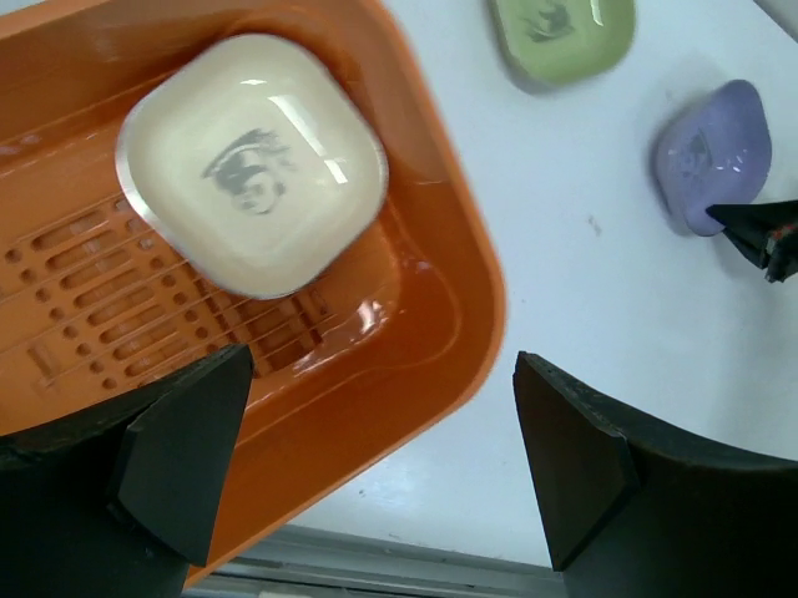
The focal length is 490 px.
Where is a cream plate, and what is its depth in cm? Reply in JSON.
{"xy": [251, 161], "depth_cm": 32.4}
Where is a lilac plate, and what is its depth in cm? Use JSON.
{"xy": [713, 156], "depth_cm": 55.5}
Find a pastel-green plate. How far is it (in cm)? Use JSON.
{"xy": [561, 42], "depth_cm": 47.1}
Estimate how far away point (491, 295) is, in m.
0.302
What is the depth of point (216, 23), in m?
0.272
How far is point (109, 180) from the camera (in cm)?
34.5
